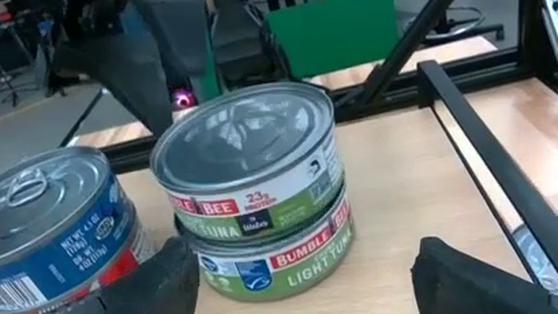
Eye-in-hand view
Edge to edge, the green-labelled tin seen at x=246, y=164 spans 7 centimeters.
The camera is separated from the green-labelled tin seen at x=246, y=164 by 18 centimeters.
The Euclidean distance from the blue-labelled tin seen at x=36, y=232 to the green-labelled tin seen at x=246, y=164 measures 9 centimeters.
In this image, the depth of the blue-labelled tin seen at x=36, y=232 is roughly 18 centimeters.
